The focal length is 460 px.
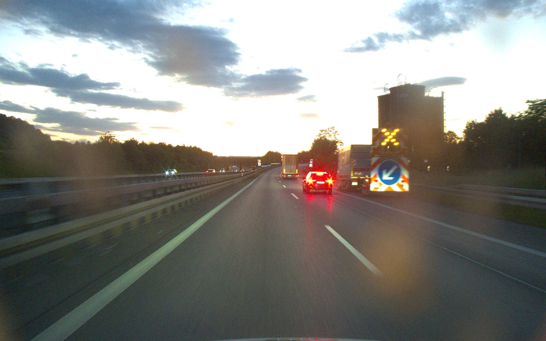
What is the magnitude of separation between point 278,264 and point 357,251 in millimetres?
1952

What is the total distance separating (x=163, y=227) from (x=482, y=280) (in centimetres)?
821

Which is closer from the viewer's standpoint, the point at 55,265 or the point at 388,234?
the point at 55,265

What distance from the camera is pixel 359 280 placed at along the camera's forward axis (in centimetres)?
637

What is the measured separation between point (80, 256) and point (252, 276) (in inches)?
137

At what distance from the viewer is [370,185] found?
27.5m

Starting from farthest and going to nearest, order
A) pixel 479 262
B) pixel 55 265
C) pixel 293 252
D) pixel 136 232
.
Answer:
pixel 136 232 → pixel 293 252 → pixel 479 262 → pixel 55 265

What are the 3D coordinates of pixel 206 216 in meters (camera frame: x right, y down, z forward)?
(-2.33, 1.52, 15.01)

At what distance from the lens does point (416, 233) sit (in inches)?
454

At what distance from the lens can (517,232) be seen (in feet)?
38.4

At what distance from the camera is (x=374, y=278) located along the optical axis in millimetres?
6617

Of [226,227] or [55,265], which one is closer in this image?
[55,265]

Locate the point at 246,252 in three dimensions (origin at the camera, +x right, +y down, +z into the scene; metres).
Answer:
(-0.57, 1.52, 8.60)

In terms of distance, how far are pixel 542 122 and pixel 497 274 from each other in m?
65.0

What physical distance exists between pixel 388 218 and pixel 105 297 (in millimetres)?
11083

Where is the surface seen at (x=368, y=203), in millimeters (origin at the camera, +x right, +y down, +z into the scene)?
(4374, 1616, 21997)

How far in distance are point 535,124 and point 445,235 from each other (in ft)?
190

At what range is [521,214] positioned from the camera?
50.4ft

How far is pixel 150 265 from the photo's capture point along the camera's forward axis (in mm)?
7355

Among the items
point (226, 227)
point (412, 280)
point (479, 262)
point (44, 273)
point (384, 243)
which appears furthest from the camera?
point (226, 227)

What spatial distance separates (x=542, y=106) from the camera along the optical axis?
6210 centimetres

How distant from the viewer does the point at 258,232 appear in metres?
11.4

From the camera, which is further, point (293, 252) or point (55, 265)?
point (293, 252)
